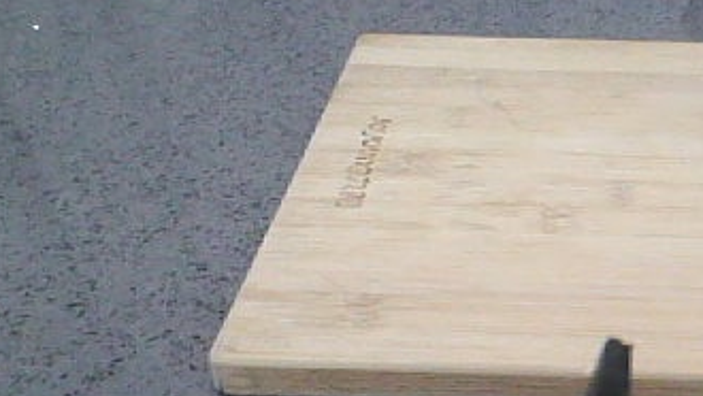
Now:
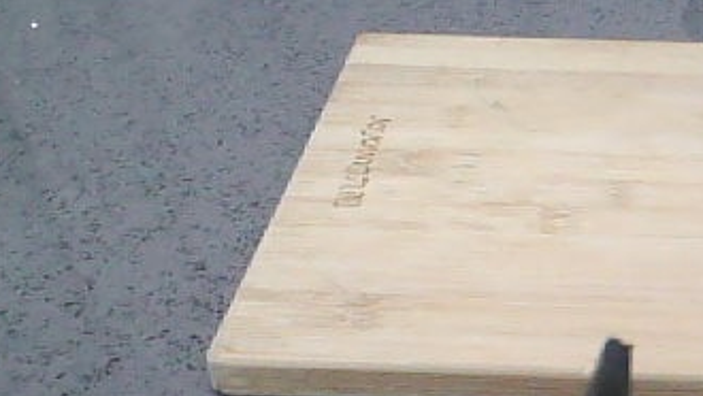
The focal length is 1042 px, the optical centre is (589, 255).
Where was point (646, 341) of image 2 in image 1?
[647, 340]
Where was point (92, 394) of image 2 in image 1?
[95, 395]
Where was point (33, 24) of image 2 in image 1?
[34, 26]
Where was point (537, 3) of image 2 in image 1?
[538, 3]
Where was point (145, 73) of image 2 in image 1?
[147, 74]
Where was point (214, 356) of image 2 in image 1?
[216, 356]
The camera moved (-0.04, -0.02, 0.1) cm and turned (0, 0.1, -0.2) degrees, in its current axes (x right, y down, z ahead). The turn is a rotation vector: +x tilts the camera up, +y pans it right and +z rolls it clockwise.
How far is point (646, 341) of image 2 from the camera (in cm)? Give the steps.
Same point in image 1: (647, 340)
Lens distortion: small
Corrected for the turn = (647, 340) rotated by (0, -0.1, 0.2) degrees = (645, 340)
Disparity in x = 645 - 646 = -1 px, too small to triangulate
Depth by eye ~ 33.8 cm
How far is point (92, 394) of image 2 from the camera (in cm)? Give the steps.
Same point in image 1: (95, 395)
Lens distortion: small
Corrected for the turn = (95, 395) rotated by (0, -0.1, 0.2) degrees = (92, 393)
Disparity in y = 393 - 394 = -1 px, too small to triangulate
Depth by eye ~ 33.5 cm
